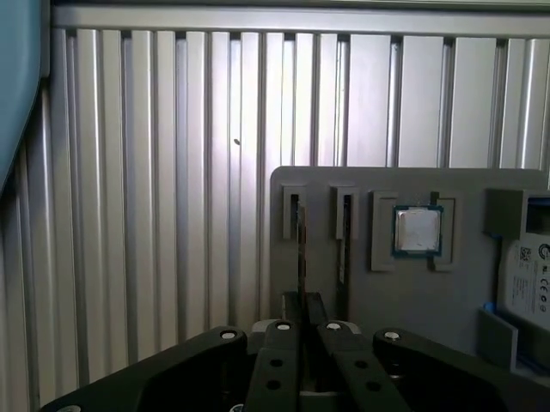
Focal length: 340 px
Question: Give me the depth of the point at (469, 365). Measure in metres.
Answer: 0.090 m.

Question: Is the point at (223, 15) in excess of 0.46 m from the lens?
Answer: No.

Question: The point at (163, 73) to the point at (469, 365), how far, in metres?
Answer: 0.252 m.

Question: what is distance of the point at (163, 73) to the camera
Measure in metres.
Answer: 0.249 m.

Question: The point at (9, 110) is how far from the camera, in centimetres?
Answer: 21.8 cm.

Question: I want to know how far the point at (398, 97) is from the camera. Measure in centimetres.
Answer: 25.2 cm.

